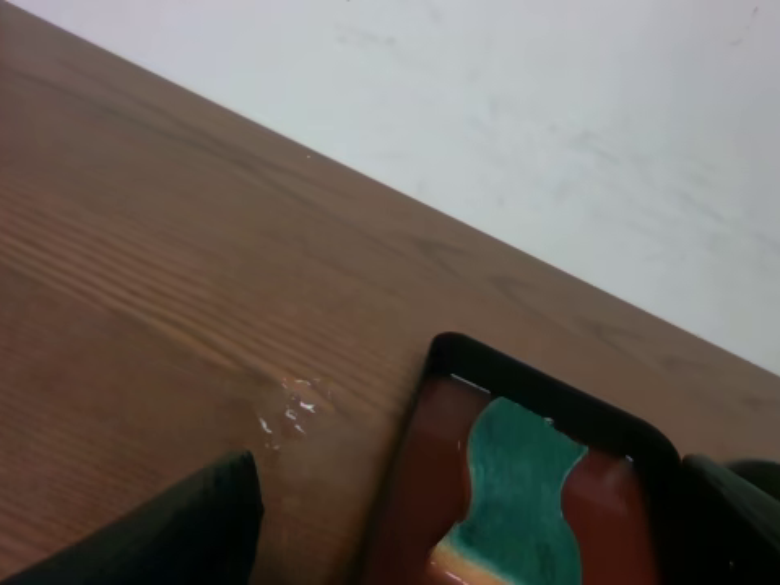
[INFO] in-plane offset from the tool axis to the sponge @ x=511, y=486 (cm; positive means right and up): 2.5, -16.3
[INFO] jaw tips to the sponge @ x=511, y=486 forward along the gripper's axis (cm): 15.4
